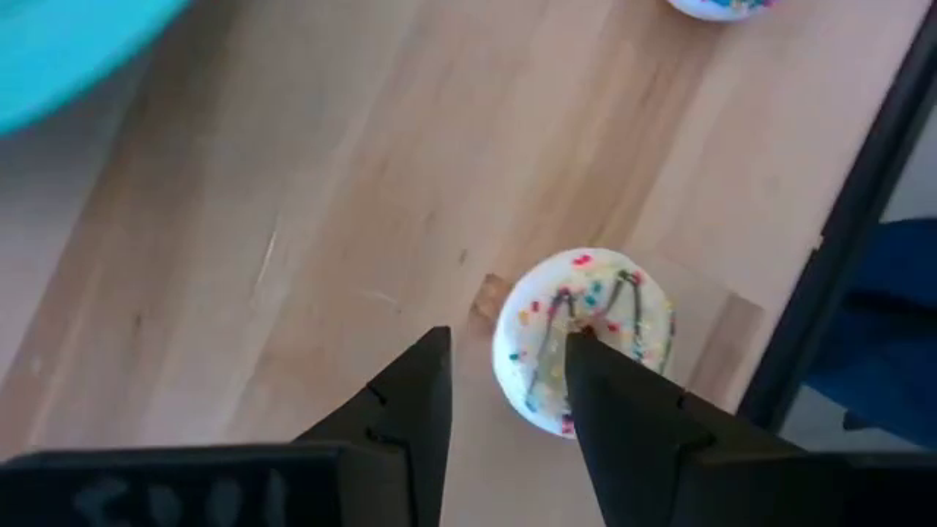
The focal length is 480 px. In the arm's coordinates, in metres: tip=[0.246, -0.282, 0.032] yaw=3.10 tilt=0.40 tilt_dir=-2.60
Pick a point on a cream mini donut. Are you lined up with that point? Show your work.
Cream mini donut: at (586, 293)
Spot straight below the gripper: (516, 349)
Error right in the picture: about 0.014 m
Error up in the picture: about 0.014 m
Picture right, in the arm's axes = (cos(yaw), sin(yaw)) = (cos(3.10), sin(3.10)) = (-0.999, 0.042)
Picture up, in the arm's axes = (-sin(yaw), cos(yaw)) = (-0.042, -0.999)
Move = error right * picture right + error up * picture up = 0.014 * (-0.999, 0.042) + 0.014 * (-0.042, -0.999) = (-0.015, -0.013) m
New position = tip + move = (0.246, -0.282) + (-0.015, -0.013) = (0.231, -0.295) m
Distance to move = sqrt((-0.015)^2 + (-0.013)^2) = 0.01985 m
Lined up (within 0.02 m)? 0.01985 < 0.02, so yes
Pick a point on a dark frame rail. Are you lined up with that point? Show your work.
Dark frame rail: at (849, 249)
Spot straight below the gripper: (516, 349)
Error right in the picture: about 0.115 m
Error up in the picture: about 0.020 m
Picture right, in the arm's axes = (cos(yaw), sin(yaw)) = (cos(3.10), sin(3.10)) = (-0.999, 0.042)
Picture up, in the arm's axes = (-sin(yaw), cos(yaw)) = (-0.042, -0.999)
Move = error right * picture right + error up * picture up = 0.115 * (-0.999, 0.042) + 0.020 * (-0.042, -0.999) = (-0.116, -0.015) m
New position = tip + move = (0.246, -0.282) + (-0.116, -0.015) = (0.130, -0.297) m
Distance to move = sqrt((-0.116)^2 + (-0.015)^2) = 0.117 m
Lined up (within 0.02 m)? 0.117 >= 0.02, so no
